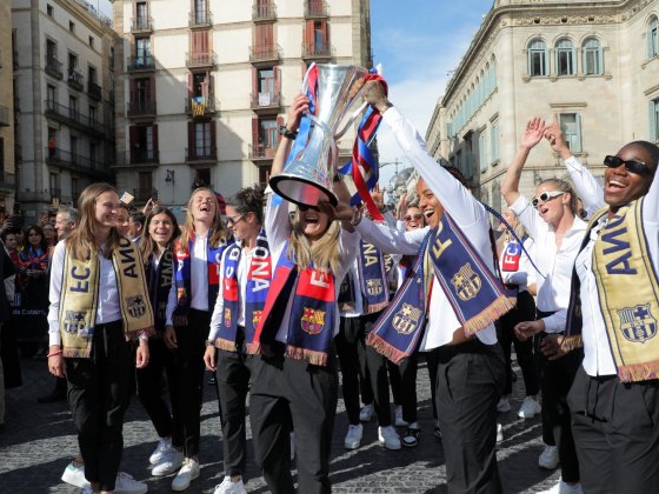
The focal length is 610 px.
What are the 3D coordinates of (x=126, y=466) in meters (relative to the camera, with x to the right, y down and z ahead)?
(-1.58, 1.71, 4.74)

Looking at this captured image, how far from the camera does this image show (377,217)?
3176 millimetres

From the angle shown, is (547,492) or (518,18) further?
(518,18)

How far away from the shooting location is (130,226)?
20.5 ft

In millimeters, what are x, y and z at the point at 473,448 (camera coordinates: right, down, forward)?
(678, 950, 2856)

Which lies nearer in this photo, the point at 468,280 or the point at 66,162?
the point at 468,280

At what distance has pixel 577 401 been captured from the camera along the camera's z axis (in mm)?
2691

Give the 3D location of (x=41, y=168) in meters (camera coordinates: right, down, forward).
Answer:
(-17.42, -4.74, 36.95)

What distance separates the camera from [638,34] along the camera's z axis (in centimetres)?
3010

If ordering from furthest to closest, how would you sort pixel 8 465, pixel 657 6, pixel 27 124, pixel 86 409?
1. pixel 27 124
2. pixel 657 6
3. pixel 8 465
4. pixel 86 409

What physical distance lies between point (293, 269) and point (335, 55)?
3590 centimetres

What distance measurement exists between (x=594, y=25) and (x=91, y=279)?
3354cm

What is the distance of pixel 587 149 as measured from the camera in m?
31.6

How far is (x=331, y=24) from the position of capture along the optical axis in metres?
37.5

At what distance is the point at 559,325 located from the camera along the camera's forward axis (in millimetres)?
3457

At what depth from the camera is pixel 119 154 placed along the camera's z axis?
40172 mm

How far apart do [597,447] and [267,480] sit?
161cm

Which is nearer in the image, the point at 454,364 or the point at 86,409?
the point at 454,364

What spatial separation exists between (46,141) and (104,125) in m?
7.82

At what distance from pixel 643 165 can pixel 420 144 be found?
943 mm

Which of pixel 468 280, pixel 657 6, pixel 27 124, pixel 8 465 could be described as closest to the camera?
pixel 468 280

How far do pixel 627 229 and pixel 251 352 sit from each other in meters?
1.87

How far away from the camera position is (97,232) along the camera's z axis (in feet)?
13.2
